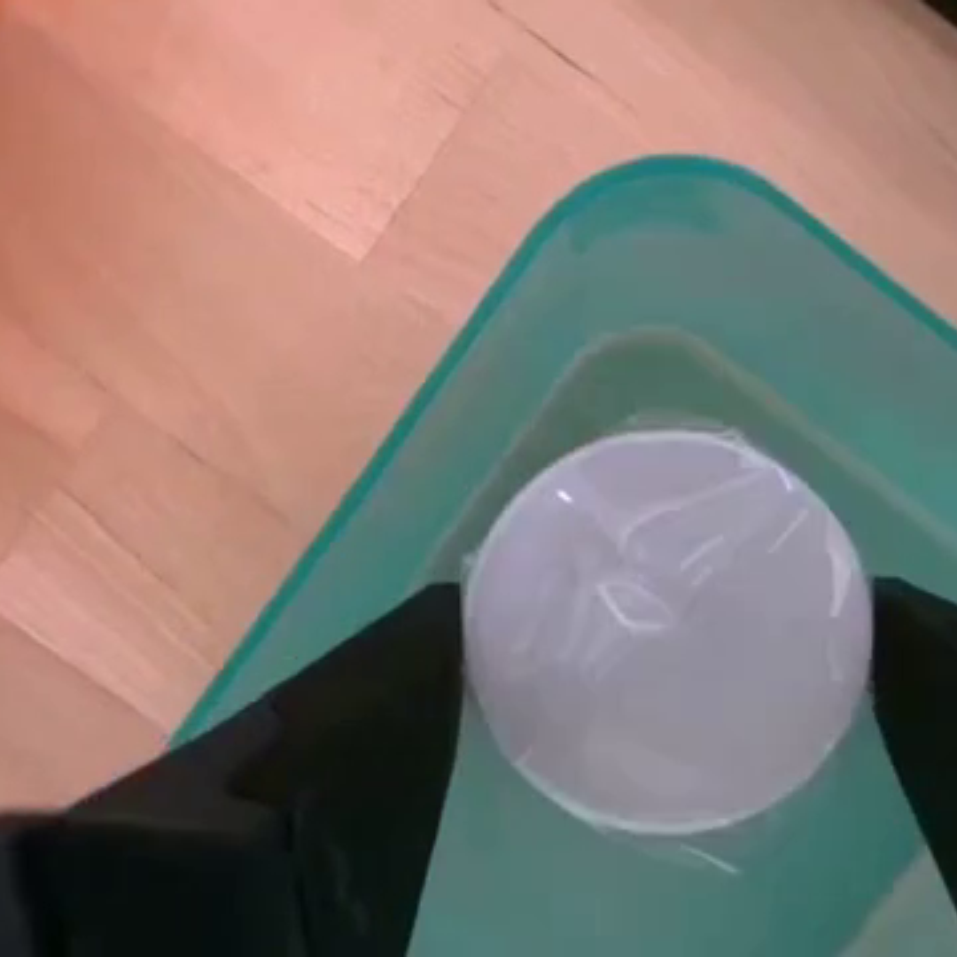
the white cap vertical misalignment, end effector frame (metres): up 0.013
